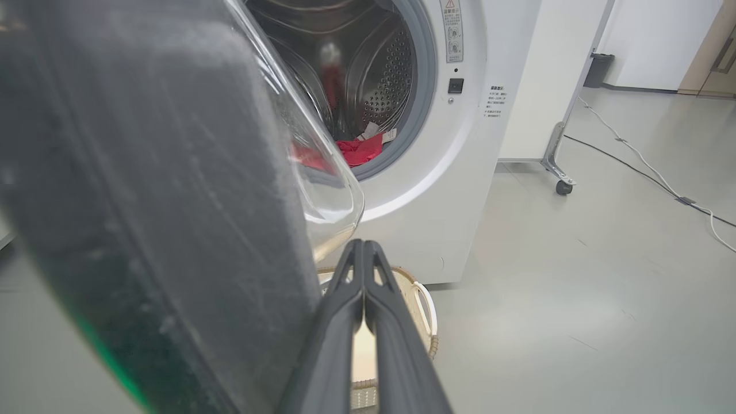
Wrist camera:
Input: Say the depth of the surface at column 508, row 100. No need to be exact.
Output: 41 cm
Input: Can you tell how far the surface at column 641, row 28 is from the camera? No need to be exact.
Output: 217 cm
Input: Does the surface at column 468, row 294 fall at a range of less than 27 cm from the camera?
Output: No
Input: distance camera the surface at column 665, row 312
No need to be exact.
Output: 61 cm
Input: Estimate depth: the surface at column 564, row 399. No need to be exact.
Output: 47 cm
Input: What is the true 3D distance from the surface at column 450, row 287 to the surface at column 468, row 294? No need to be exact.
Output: 4 cm
